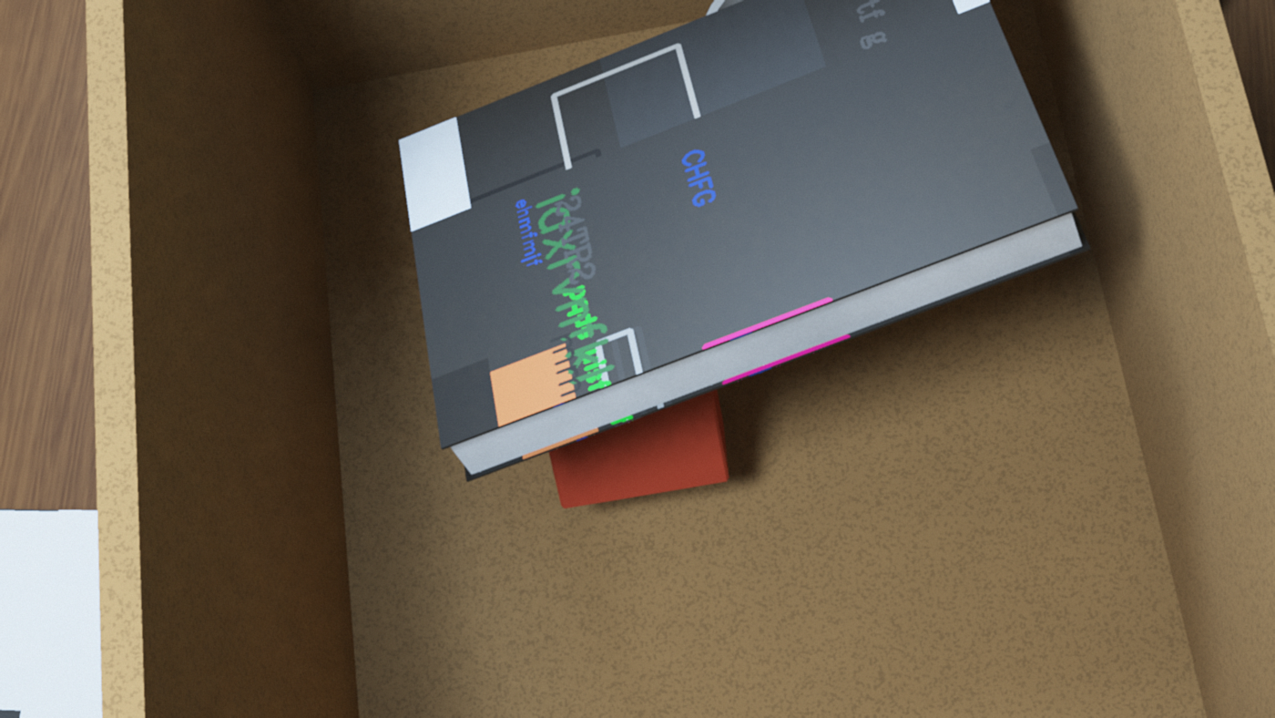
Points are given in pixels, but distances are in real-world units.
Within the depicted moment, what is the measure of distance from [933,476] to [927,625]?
0.053 m

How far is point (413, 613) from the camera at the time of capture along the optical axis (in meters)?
0.735

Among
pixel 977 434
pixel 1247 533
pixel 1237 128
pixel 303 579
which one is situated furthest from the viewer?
pixel 977 434

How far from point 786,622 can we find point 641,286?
14.3 centimetres

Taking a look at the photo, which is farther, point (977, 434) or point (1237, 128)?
point (977, 434)

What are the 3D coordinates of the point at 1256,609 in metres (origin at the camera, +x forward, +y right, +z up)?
(0.574, 0.168, -0.068)

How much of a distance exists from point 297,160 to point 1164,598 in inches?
13.58

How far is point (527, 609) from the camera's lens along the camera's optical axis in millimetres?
730

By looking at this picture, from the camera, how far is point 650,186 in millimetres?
664

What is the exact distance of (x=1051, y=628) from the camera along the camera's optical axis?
703 millimetres

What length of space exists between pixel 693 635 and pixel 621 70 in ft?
0.630

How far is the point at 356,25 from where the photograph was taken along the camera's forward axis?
79.0cm

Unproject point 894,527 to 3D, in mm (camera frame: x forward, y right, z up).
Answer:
(724, 88, -58)

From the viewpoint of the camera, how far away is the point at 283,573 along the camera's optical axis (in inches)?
25.80

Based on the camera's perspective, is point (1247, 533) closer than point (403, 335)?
Yes

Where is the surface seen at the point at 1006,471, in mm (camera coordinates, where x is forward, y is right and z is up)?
(726, 127, -39)

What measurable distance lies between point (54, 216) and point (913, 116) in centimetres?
36.1

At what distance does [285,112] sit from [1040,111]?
0.911ft

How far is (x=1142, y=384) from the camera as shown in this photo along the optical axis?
0.697m

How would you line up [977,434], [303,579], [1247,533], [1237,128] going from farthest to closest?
[977,434]
[303,579]
[1247,533]
[1237,128]

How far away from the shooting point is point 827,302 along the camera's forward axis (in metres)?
0.612

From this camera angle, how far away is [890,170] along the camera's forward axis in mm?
632

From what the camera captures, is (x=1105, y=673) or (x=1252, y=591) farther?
(x=1105, y=673)
